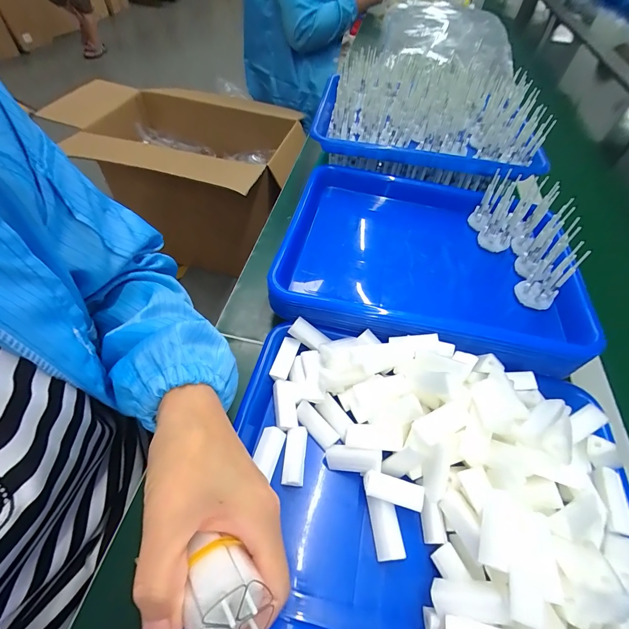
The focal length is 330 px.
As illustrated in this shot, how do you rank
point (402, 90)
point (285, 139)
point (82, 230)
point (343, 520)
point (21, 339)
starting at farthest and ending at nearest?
point (285, 139), point (402, 90), point (343, 520), point (82, 230), point (21, 339)

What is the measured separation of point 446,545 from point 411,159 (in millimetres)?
441

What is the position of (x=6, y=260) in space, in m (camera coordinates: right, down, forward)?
(-0.158, -0.028, 0.170)

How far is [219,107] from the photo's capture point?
1278 millimetres

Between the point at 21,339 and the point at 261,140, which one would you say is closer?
the point at 21,339

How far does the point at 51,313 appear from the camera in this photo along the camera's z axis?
0.638 ft

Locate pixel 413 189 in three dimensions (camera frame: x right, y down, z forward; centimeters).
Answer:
(14.0, -17.5, 46.3)

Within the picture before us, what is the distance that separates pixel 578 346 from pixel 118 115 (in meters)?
1.58

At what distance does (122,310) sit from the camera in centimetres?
27.1

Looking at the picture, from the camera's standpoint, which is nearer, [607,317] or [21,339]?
[21,339]

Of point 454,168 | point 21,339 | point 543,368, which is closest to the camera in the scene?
point 21,339

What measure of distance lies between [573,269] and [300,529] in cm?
35.2

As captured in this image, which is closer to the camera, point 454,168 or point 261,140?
point 454,168

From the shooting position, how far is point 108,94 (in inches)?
47.72

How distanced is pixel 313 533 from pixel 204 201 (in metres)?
1.03

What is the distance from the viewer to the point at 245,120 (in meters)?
1.28

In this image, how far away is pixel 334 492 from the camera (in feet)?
0.91

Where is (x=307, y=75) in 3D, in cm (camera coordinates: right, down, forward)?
(-2.8, -89.0, 123.0)

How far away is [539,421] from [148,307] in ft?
1.02

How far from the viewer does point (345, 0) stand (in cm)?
109.2

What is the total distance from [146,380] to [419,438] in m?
0.20

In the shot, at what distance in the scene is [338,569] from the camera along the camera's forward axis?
0.807ft

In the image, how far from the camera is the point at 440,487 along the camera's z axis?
0.27m
